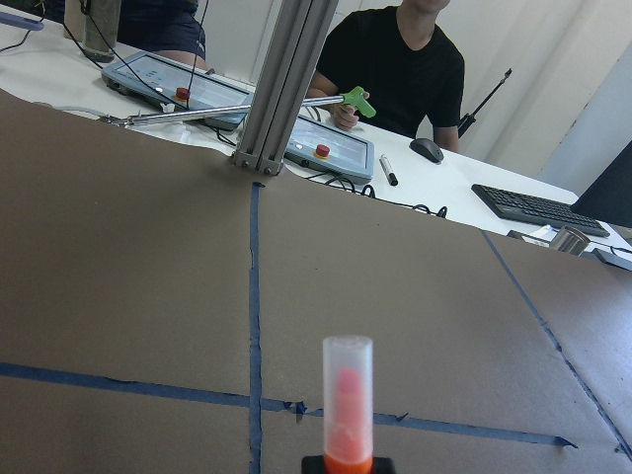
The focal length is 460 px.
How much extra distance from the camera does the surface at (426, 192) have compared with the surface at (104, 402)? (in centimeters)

about 82.2 cm

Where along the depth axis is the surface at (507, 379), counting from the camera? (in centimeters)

about 49.3 cm

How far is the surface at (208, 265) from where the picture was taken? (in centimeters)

about 46.8 cm

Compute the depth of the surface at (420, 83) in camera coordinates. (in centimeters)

about 152.1 cm

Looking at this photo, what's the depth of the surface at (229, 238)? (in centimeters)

about 51.7 cm

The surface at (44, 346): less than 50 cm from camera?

yes

